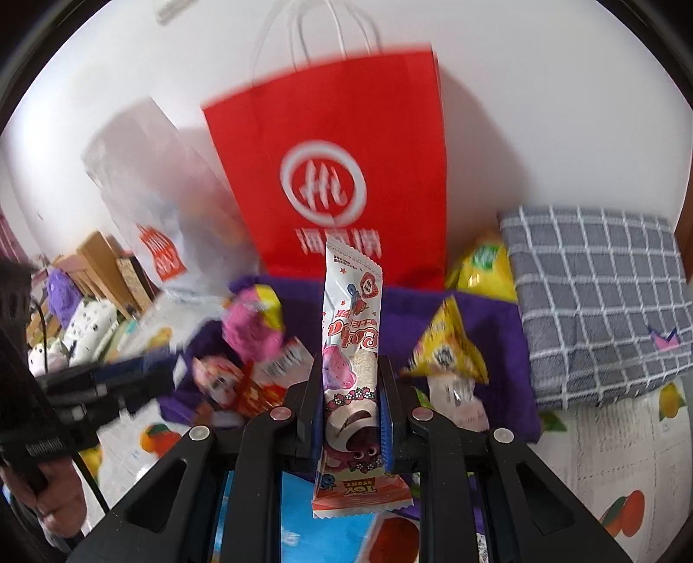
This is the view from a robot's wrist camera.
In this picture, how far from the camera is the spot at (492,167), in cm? I'd estimate 26.6 cm.
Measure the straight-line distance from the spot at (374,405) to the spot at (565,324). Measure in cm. ~22.5 cm
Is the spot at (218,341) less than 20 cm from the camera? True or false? false
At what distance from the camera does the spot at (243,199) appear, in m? It's roughly 0.267 m from the lens.
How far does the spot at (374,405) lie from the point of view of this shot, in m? Approximately 0.093 m.
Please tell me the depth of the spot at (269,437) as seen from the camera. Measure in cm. About 6.7 cm.
